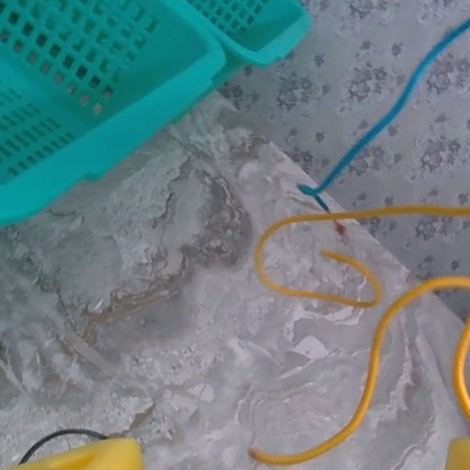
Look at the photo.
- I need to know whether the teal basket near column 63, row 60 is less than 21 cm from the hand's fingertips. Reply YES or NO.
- NO
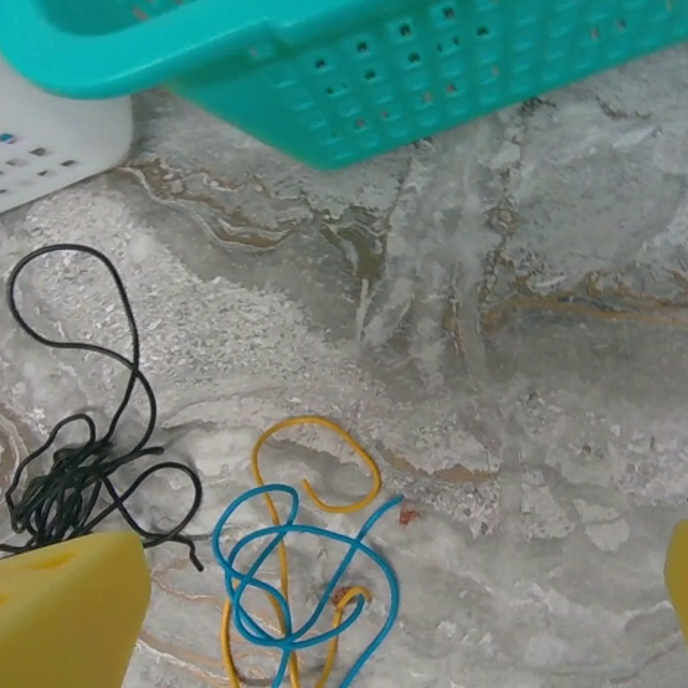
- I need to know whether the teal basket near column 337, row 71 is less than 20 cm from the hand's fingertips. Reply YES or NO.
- YES
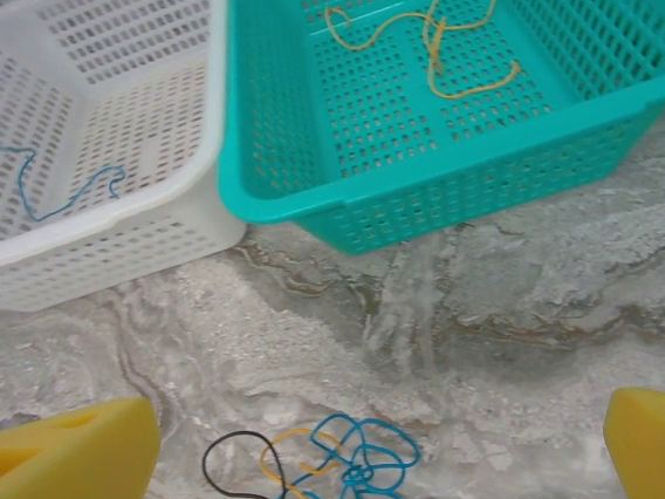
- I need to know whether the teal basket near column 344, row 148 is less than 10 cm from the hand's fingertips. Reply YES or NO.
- NO
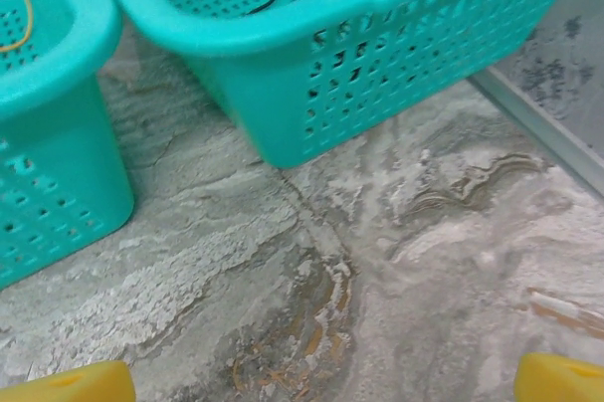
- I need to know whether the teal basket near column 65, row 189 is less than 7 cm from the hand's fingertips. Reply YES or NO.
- NO
